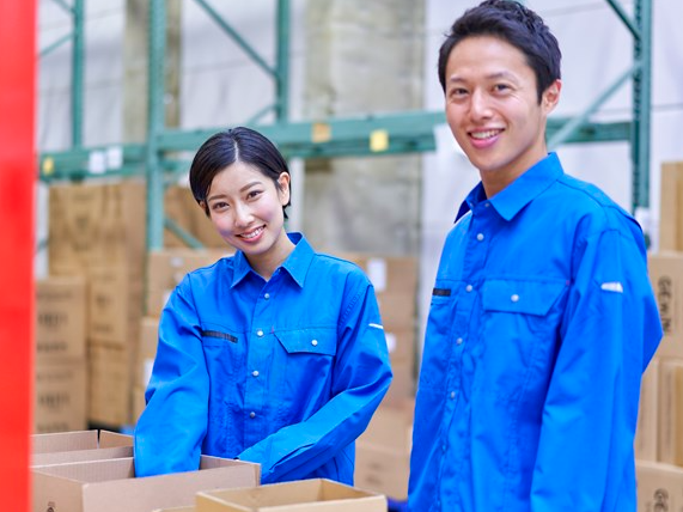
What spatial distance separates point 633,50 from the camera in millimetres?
4861

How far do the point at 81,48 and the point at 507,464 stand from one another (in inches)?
268

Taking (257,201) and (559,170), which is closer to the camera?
(559,170)

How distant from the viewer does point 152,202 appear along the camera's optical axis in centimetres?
601

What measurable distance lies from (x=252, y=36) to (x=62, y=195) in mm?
1708

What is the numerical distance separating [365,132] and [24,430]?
3807 mm

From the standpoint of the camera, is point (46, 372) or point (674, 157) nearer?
point (674, 157)

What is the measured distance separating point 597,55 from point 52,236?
399cm

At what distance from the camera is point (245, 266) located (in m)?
2.19

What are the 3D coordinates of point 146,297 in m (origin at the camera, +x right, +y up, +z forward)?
(-1.09, -0.23, 5.82)

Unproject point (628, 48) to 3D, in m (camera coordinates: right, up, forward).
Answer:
(1.39, 1.00, 5.08)

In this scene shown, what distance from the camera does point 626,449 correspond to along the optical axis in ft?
5.10

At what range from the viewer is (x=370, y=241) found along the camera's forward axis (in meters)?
6.02

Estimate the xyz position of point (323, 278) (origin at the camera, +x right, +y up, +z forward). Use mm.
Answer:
(-38, -46, 2185)

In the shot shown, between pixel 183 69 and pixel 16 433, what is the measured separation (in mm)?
6648

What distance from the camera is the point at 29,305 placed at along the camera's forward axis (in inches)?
43.7

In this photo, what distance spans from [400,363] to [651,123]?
5.83 ft

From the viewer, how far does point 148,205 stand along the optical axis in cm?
602

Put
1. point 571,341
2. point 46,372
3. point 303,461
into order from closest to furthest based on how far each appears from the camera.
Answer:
point 571,341
point 303,461
point 46,372

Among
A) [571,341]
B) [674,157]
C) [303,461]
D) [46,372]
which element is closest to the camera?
[571,341]

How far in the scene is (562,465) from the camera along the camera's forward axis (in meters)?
1.49

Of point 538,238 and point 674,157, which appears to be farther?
point 674,157

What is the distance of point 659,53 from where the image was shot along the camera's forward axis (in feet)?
16.0
